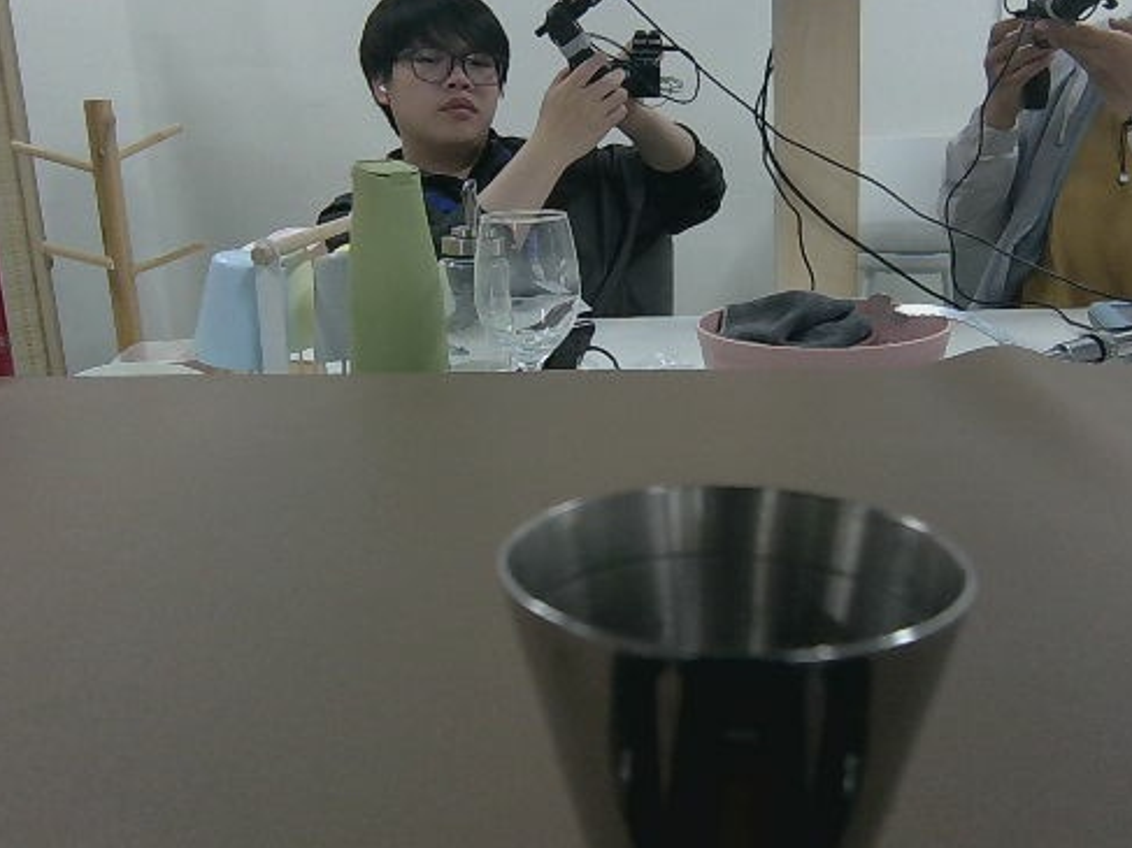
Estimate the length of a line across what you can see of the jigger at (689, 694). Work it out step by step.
Physical size ≈ 5.9 cm
Edge pixels: (540, 694), (928, 694)
Size in the image = 928 - 540 = 388 px
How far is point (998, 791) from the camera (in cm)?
26.7
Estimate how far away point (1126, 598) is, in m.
0.36
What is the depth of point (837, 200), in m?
1.23
